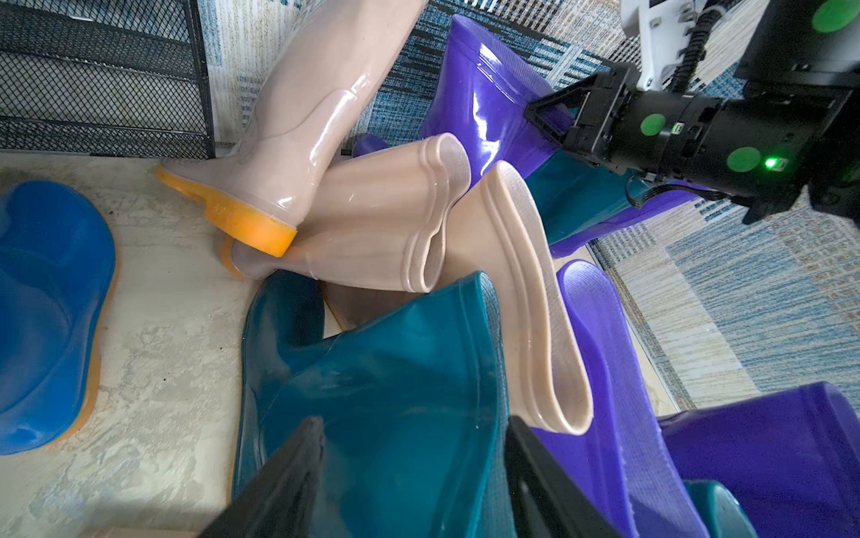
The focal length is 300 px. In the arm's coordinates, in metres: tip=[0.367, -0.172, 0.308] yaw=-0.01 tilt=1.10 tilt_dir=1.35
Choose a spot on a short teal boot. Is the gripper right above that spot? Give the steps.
Short teal boot: pixel (395, 372)
Spot straight below the gripper: (309, 461)
Gap right in the image ≈ 0.030 m
Gap up in the image ≈ 0.045 m
Image right, in the arm's axes = (cos(yaw), sin(yaw)) = (cos(-0.01), sin(-0.01)) = (1.000, -0.010)
Image up, in the arm's axes = (-sin(yaw), cos(yaw)) = (0.010, 1.000)
Move = gap right × image right + gap up × image up = 0.030 × (1.000, -0.010) + 0.045 × (0.010, 1.000) = (0.030, 0.045) m
New position = tip + move = (0.367, -0.172) + (0.030, 0.045) = (0.397, -0.127) m
Length of the move = √(0.030² + 0.045²) = 0.054 m
Lined up (within 0.02 m)? 0.054 ≥ 0.02, so no
